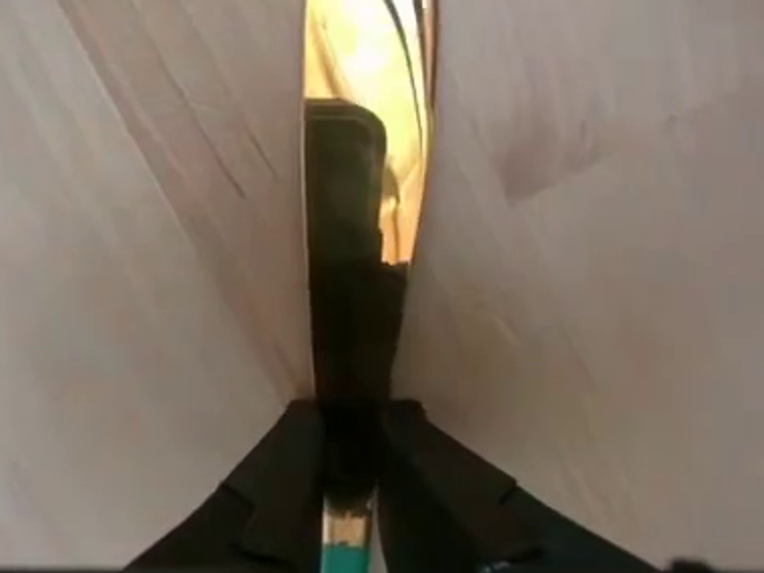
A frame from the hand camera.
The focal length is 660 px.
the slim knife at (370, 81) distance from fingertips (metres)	0.054
